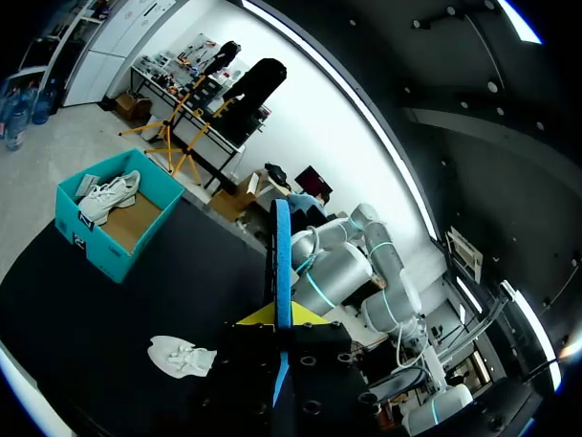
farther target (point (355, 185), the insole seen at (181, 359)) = Point (355, 185).
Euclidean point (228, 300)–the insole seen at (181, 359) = 14.8 inches.
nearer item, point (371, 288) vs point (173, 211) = Point (173, 211).
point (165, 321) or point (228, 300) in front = Point (165, 321).
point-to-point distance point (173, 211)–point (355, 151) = 120.5 inches.
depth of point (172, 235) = 27.1 inches.
